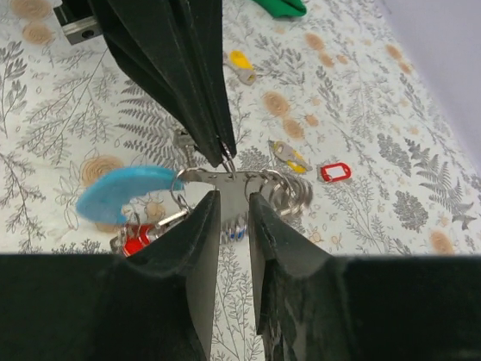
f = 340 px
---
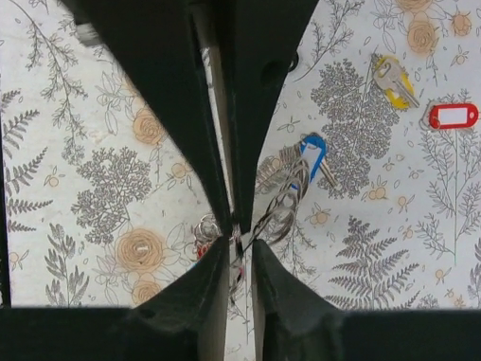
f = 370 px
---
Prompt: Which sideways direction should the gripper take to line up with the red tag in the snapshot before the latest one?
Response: Right.

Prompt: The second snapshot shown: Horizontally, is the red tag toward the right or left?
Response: Right.

